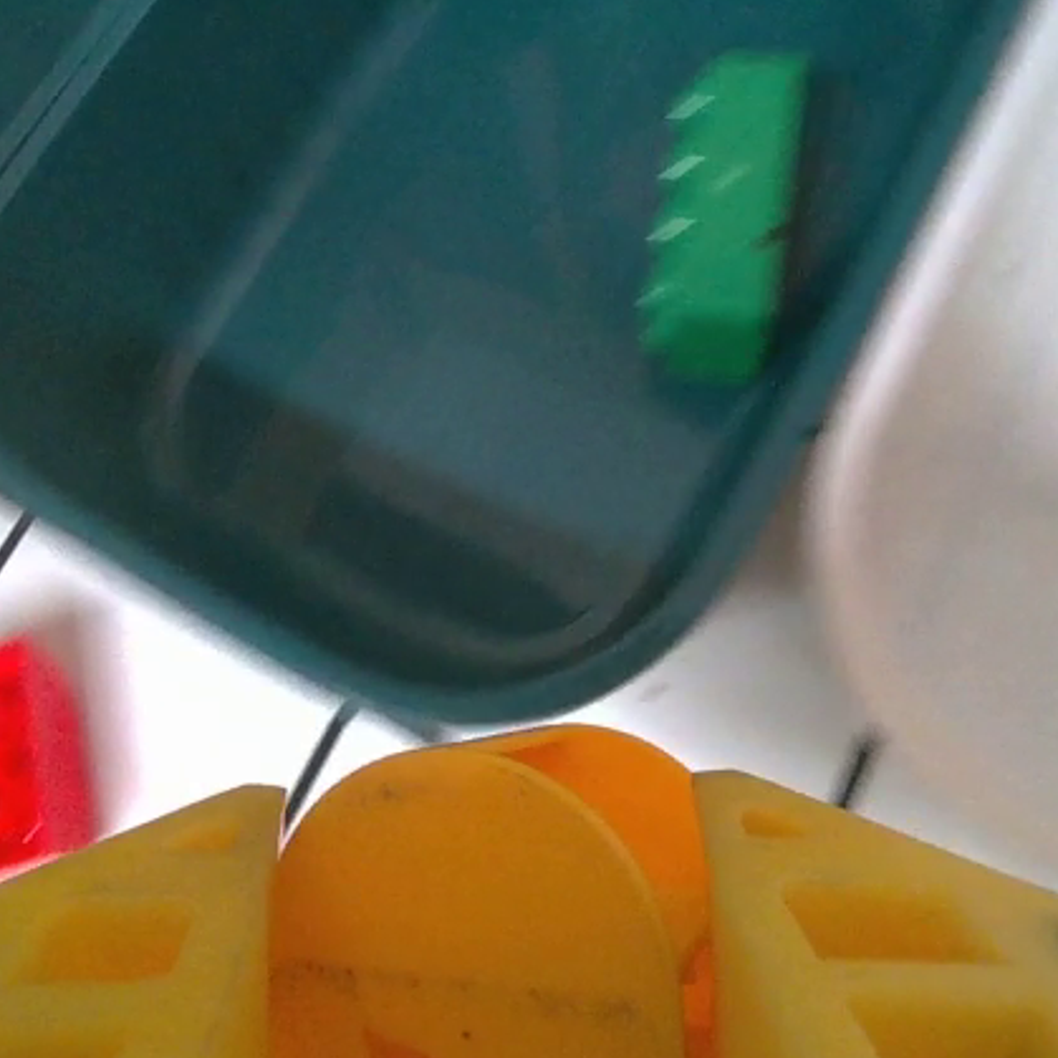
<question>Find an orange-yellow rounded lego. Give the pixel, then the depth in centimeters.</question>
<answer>[488, 864], 7.8 centimetres</answer>
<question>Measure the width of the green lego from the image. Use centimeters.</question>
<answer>I'd put it at 2.7 centimetres.</answer>
